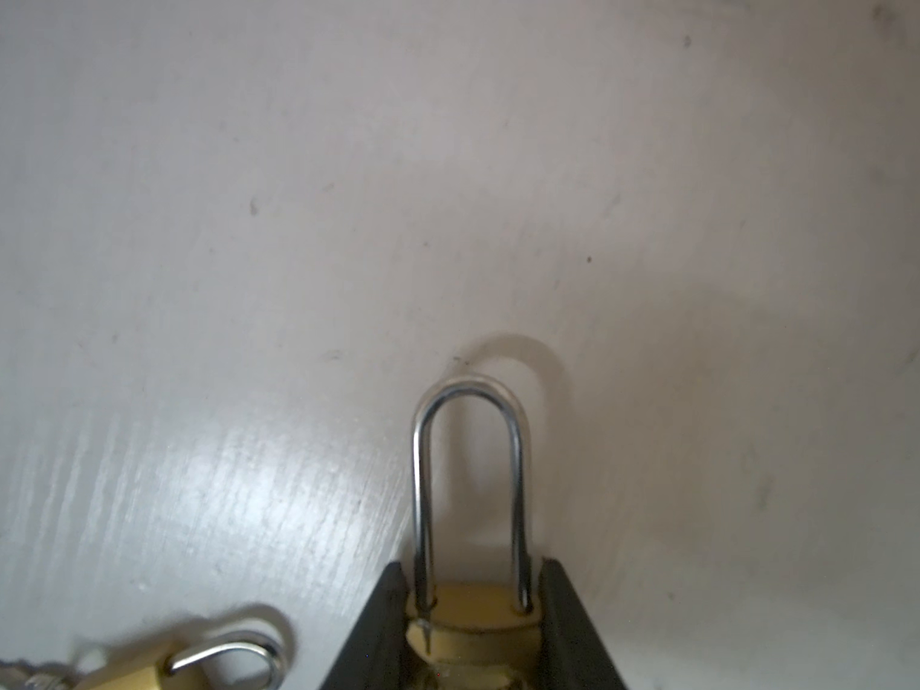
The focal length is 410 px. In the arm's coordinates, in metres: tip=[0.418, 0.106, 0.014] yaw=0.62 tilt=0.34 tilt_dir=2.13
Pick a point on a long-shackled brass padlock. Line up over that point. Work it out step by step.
Long-shackled brass padlock: pixel (474, 623)
Spot straight below the gripper: (470, 585)
Gap right in the picture ≈ 0.001 m
Gap up in the picture ≈ -0.001 m
Picture right, in the arm's axes = (cos(yaw), sin(yaw)) = (cos(0.62), sin(0.62)) = (0.814, 0.581)
Picture up, in the arm's axes = (-sin(yaw), cos(yaw)) = (-0.581, 0.814)
Move = gap right × picture right + gap up × picture up = 0.001 × (0.814, 0.581) + (-0.001) × (-0.581, 0.814) = (0.001, 0.000) m
Goal = tip + move = (0.418, 0.106) + (0.001, 0.000) = (0.419, 0.106) m
Distance to move = √(0.001² + 0.000²) = 0.001 m
Already lined up (within 0.02 m)? 0.001 < 0.02, so yes
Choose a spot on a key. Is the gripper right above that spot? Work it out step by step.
Key: pixel (38, 686)
Spot straight below the gripper: (470, 585)
Gap right in the picture ≈ -0.109 m
Gap up in the picture ≈ -0.029 m
Picture right, in the arm's axes = (cos(yaw), sin(yaw)) = (cos(0.62), sin(0.62)) = (0.814, 0.581)
Picture up, in the arm's axes = (-sin(yaw), cos(yaw)) = (-0.581, 0.814)
Move = gap right × picture right + gap up × picture up = -0.109 × (0.814, 0.581) + (-0.029) × (-0.581, 0.814) = (-0.072, -0.087) m
Goal = tip + move = (0.418, 0.106) + (-0.072, -0.087) = (0.346, 0.019) m
Distance to move = √((-0.072)² + (-0.087)²) = 0.113 m
Lined up (within 0.02 m)? 0.113 ≥ 0.02, so no
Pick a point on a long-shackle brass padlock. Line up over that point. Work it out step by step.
Long-shackle brass padlock: pixel (152, 689)
Spot straight below the gripper: (470, 585)
Gap right in the picture ≈ -0.072 m
Gap up in the picture ≈ -0.020 m
Picture right, in the arm's axes = (cos(yaw), sin(yaw)) = (cos(0.62), sin(0.62)) = (0.814, 0.581)
Picture up, in the arm's axes = (-sin(yaw), cos(yaw)) = (-0.581, 0.814)
Move = gap right × picture right + gap up × picture up = -0.072 × (0.814, 0.581) + (-0.020) × (-0.581, 0.814) = (-0.047, -0.058) m
Goal = tip + move = (0.418, 0.106) + (-0.047, -0.058) = (0.371, 0.048) m
Distance to move = √((-0.047)² + (-0.058)²) = 0.075 m
Already lined up (within 0.02 m)? 0.075 ≥ 0.02, so no
